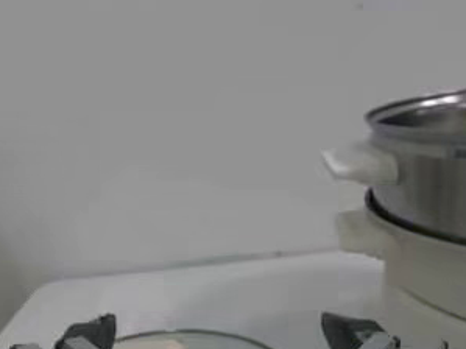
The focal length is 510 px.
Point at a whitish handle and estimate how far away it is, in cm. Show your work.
Position in the image: (360, 162)
Endpoints: (328, 170), (395, 160)
Span in pixels = √((395 − 328)² + (170 − 160)²) = 68 px
Physical span ≈ 4.7 cm
Depth = focal length × physical span ÷ span in pixels = 510 × 4.7 ÷ 68 = 35.2 cm
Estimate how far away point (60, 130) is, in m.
0.717
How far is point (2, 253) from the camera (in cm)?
77.0
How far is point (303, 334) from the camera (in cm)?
53.0
